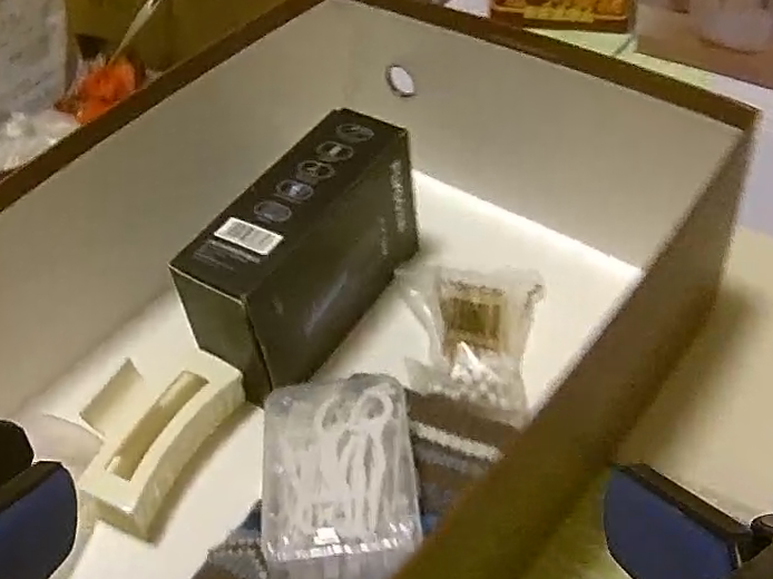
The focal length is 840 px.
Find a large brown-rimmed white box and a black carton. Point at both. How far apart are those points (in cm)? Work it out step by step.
Large brown-rimmed white box: pixel (575, 167), depth ≈ 39.7 cm
Black carton: pixel (272, 287), depth ≈ 33.7 cm
Gap in the image plane ≈ 15.4 cm
Depth gap = 39.7 − 33.7 = 6.0 cm
Distance = √(gap in the image plane² + depth gap²) = √(15.4² + 6.0²) = 16.5 cm
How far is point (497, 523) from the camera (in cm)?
23.6
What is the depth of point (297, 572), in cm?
28.0
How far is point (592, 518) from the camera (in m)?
0.320
